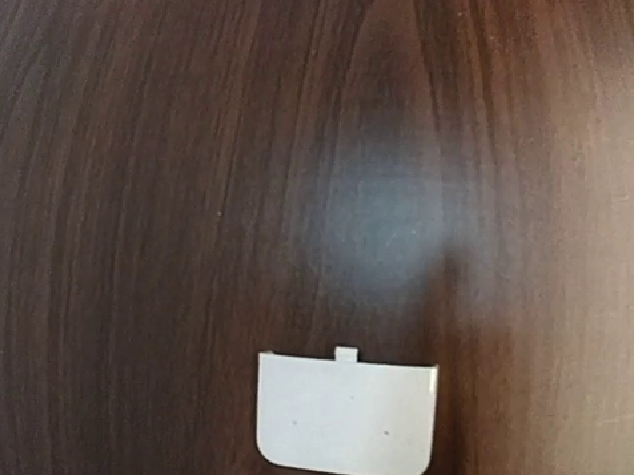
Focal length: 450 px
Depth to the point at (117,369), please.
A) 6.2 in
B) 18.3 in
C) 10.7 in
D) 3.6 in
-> A) 6.2 in
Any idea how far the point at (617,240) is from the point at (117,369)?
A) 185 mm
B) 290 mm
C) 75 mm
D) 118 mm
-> A) 185 mm
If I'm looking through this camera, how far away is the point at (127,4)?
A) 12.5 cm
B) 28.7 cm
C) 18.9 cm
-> C) 18.9 cm
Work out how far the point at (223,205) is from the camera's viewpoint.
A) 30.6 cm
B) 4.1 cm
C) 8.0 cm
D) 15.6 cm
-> D) 15.6 cm
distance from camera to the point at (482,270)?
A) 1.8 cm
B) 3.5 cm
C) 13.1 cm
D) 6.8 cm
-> C) 13.1 cm
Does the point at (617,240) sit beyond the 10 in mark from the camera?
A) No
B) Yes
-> A) No
